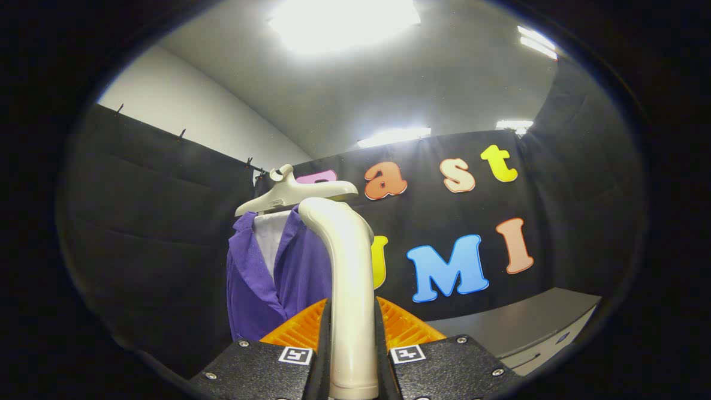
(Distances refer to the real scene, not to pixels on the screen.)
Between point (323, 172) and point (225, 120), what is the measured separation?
159.2 centimetres

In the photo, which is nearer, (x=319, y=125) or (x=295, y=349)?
(x=295, y=349)

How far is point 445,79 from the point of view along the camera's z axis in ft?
5.70

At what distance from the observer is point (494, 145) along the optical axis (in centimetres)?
86.7

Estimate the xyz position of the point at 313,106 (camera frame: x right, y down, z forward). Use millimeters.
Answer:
(-542, -1424, 2282)

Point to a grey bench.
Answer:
(530, 325)

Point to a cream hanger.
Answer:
(290, 193)

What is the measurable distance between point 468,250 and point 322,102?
8.008ft

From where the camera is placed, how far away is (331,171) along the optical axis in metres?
1.11

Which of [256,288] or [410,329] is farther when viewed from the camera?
[256,288]

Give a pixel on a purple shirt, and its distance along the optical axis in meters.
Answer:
(273,278), 0.359 meters

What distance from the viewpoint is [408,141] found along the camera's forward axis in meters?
1.11

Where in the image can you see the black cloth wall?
(153, 229)

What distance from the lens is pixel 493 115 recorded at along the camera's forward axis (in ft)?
6.99

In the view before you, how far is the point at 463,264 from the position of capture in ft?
2.32

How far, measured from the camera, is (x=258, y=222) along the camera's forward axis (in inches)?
17.26

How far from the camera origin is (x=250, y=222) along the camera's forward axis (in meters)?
0.43

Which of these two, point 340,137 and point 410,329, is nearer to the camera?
point 410,329

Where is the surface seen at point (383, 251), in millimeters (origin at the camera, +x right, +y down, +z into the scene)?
(130, 266, 855)

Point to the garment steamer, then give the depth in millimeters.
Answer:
(349, 289), 112 millimeters

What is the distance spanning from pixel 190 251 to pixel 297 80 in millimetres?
2221

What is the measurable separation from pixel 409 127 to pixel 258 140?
2116 mm
